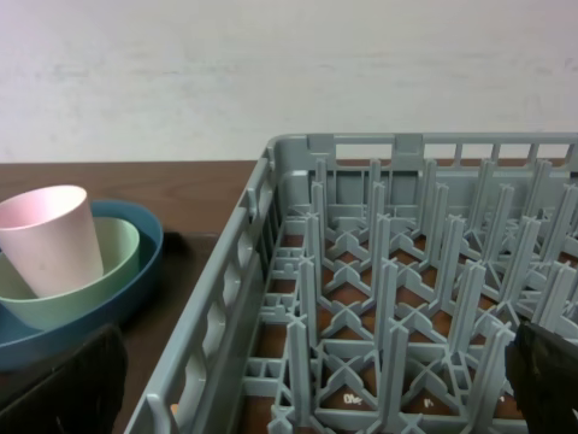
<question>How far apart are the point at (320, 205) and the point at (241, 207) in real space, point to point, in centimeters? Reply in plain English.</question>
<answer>They're about 12.4 cm apart.</answer>
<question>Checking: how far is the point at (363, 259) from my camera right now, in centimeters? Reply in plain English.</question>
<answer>Somewhere near 37.2 cm.</answer>
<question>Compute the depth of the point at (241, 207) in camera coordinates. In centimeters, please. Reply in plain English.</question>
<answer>Estimated at 29.5 cm.</answer>
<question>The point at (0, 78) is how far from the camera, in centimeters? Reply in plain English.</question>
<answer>Maybe 61.5 cm.</answer>
